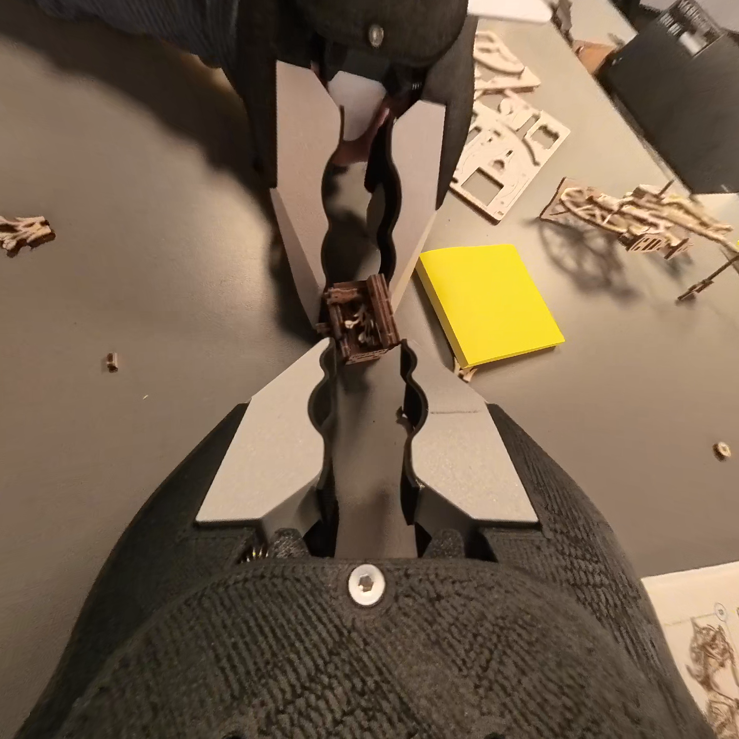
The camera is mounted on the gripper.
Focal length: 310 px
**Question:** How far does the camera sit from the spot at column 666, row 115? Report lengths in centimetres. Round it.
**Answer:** That's 39 centimetres.

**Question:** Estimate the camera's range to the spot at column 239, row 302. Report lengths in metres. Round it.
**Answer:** 0.16 metres, roughly.

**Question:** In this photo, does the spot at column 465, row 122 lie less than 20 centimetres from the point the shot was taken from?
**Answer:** yes

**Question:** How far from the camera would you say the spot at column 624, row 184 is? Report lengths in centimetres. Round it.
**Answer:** About 29 centimetres.

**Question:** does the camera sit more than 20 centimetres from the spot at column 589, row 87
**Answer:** yes

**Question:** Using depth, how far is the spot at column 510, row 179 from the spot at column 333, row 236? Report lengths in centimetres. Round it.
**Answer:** I get 16 centimetres.

